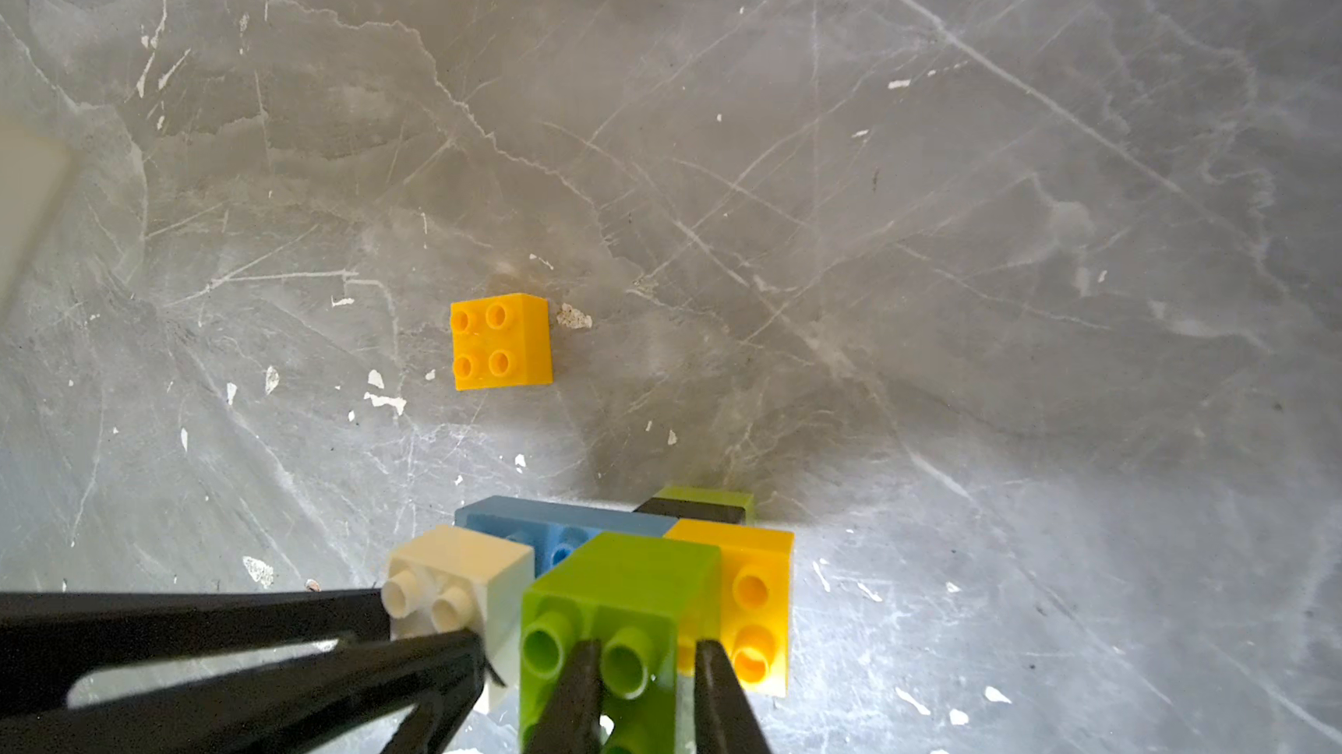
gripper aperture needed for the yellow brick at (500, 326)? My estimate is 33 mm.
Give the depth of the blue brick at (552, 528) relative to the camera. The camera is 133 mm from the blue brick at (552, 528).
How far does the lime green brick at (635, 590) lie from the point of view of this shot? It's 93 mm away.
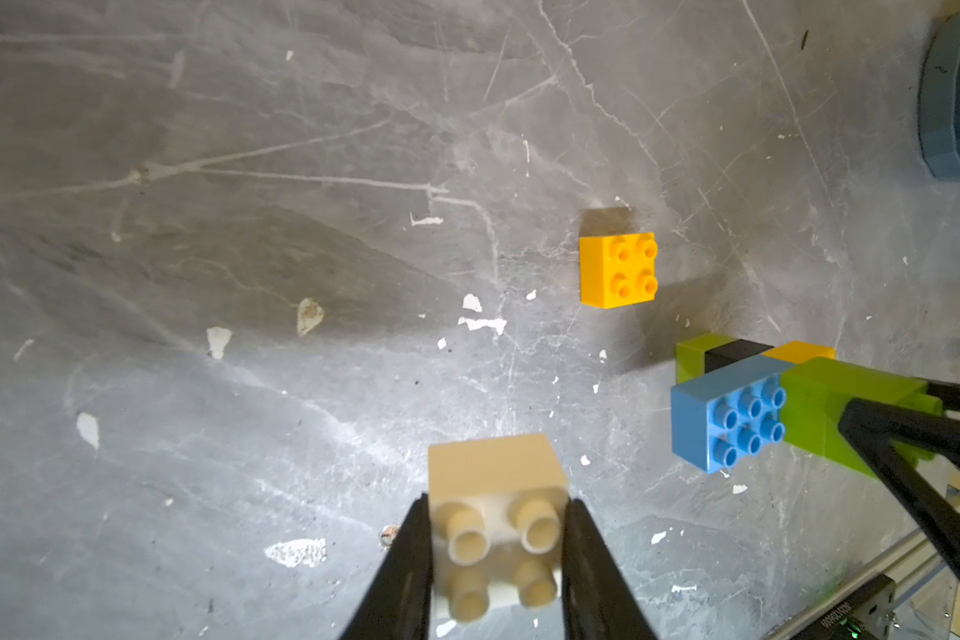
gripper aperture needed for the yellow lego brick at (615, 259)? My estimate is 35 mm.
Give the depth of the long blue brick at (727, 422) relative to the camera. The camera is 174 mm from the long blue brick at (727, 422).
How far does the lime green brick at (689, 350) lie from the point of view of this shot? It's 224 mm away.
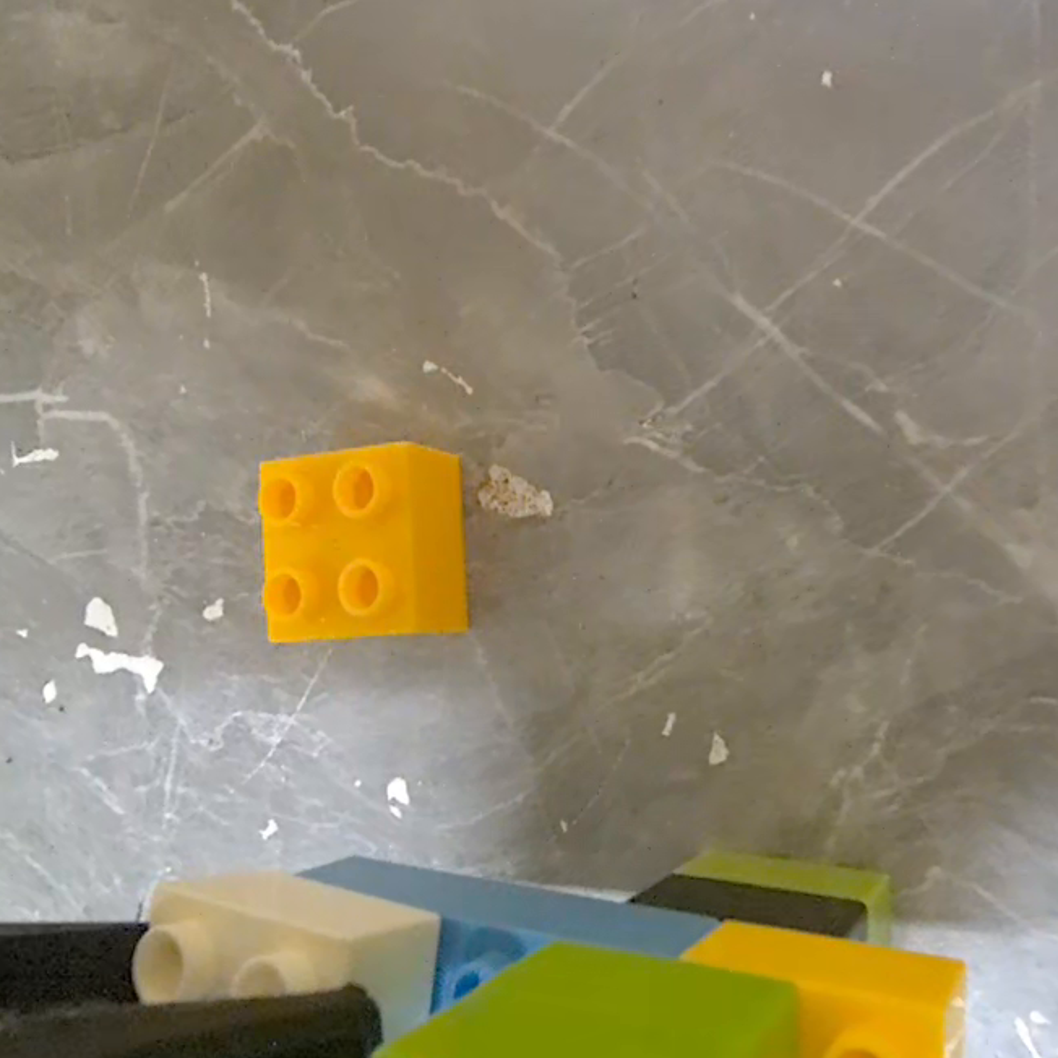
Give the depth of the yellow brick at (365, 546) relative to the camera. The camera is 179 mm from the yellow brick at (365, 546).
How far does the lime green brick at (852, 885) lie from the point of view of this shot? It's 163 mm away.
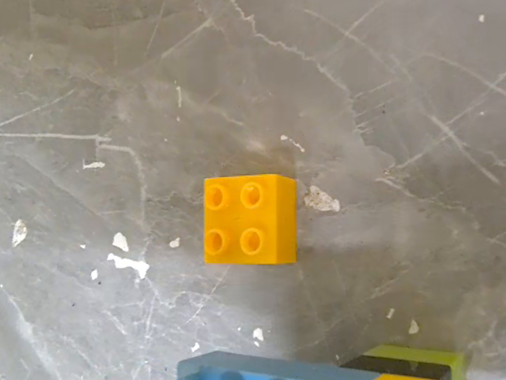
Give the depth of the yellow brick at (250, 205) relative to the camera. The camera is 173 mm from the yellow brick at (250, 205).
